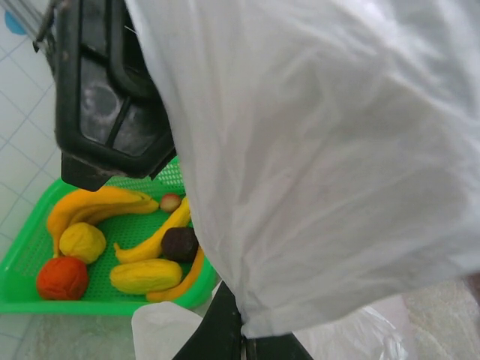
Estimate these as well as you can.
Question: Someone directly in front of the camera, looking back at it, wants to face the small banana located at (147, 250). Should they turn left or right?
Answer: right

Question: Swinging the camera right or left would put the small banana located at (147, 250) farther from the centre of view. Which is it?
Answer: right

